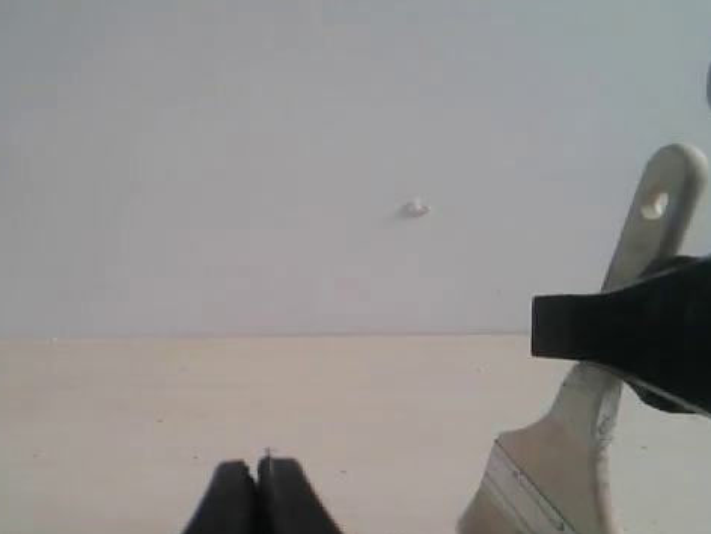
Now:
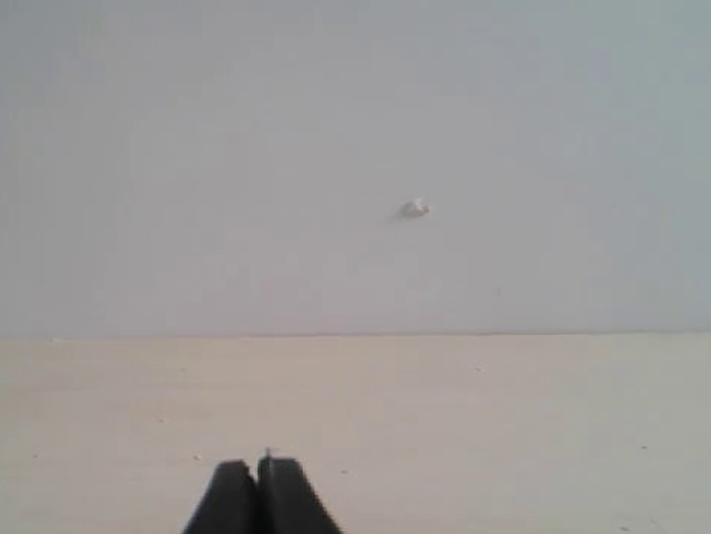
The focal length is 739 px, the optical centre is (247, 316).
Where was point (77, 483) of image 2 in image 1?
[76, 483]
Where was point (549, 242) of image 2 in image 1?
[547, 242]
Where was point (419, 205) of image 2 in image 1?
[419, 205]
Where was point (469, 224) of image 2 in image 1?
[467, 224]
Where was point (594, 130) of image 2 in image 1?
[592, 131]
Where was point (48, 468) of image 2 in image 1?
[48, 468]
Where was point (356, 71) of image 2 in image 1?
[355, 72]
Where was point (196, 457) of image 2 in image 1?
[195, 457]
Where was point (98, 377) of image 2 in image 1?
[97, 377]
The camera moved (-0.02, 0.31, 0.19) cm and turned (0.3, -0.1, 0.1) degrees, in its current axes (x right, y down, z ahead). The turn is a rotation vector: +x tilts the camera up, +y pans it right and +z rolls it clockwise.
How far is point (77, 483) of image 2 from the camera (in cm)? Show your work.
In image 1: (76, 483)
Lens distortion: small
With the camera's turn undone = (76, 483) rotated by (-0.3, 0.1, -0.1) degrees = (77, 487)
Shift in y = 487 - 483 = 4 px, too small to triangulate
Depth ~ 50.0 cm
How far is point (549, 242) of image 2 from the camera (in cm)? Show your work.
In image 1: (547, 242)
Lens distortion: small
With the camera's turn undone = (547, 242) rotated by (-0.3, 0.1, -0.1) degrees = (548, 245)
Shift in y = 245 - 242 = 3 px, too small to triangulate
Depth ~ 66.7 cm
